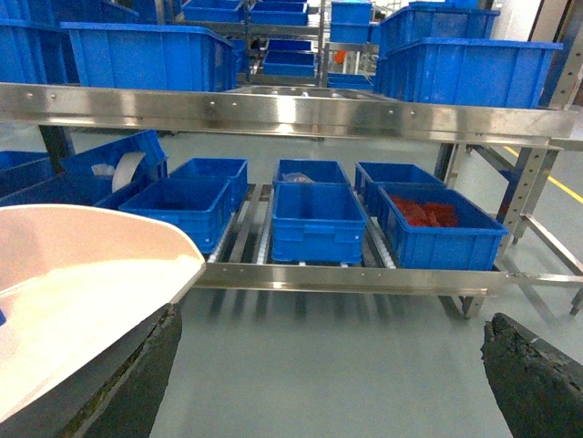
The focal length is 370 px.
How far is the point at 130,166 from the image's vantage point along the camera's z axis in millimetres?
1551

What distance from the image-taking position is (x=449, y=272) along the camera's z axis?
4.148 feet

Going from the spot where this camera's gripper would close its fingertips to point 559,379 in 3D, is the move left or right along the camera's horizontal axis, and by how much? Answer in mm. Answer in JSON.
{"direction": "right", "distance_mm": 44}

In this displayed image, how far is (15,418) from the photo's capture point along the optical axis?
0.196 feet

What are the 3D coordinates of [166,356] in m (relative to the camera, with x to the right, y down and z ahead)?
(-0.033, 0.033, 0.092)

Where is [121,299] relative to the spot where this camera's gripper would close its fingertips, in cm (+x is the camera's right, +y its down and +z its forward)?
(-13.8, 3.1, 16.3)

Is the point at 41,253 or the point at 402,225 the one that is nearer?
the point at 41,253

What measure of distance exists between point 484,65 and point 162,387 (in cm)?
111.2

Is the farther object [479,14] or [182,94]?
[479,14]

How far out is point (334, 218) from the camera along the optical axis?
5.405 feet

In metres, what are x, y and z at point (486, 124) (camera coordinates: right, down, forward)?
(0.511, -0.277, 0.982)

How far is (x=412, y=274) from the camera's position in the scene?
4.150 ft

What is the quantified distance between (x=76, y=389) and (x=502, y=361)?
0.104 metres

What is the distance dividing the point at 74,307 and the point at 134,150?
1.640 metres

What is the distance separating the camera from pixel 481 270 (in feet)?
4.224

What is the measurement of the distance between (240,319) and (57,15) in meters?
1.156

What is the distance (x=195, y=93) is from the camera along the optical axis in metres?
0.920

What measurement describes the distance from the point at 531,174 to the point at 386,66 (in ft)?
2.197

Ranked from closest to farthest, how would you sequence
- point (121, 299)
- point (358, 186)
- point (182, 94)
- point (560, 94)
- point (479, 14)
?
point (121, 299)
point (182, 94)
point (560, 94)
point (479, 14)
point (358, 186)

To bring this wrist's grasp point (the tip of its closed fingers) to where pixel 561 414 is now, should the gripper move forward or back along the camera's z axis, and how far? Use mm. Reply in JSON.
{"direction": "back", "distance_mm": 28}

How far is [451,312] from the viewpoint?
4.996 ft

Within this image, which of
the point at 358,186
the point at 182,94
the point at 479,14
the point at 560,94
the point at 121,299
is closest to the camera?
the point at 121,299

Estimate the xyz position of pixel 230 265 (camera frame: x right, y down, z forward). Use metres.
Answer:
(-0.234, 0.132, 1.244)

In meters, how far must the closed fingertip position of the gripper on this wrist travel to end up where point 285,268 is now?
1.152

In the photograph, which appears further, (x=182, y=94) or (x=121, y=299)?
(x=182, y=94)

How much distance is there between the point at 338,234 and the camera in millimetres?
1231

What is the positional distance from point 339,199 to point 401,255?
440mm
